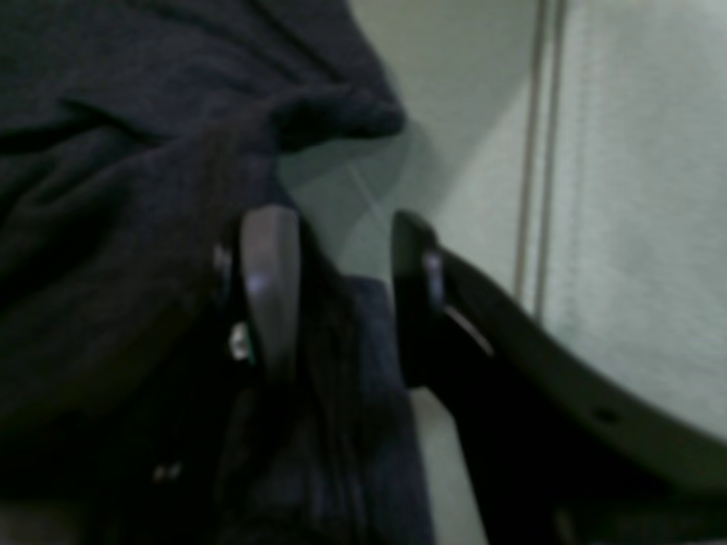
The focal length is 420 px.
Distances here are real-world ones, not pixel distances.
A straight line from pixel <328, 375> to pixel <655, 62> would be 169 mm long.
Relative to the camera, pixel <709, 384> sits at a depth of 141 mm.
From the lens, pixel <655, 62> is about 162 mm away.
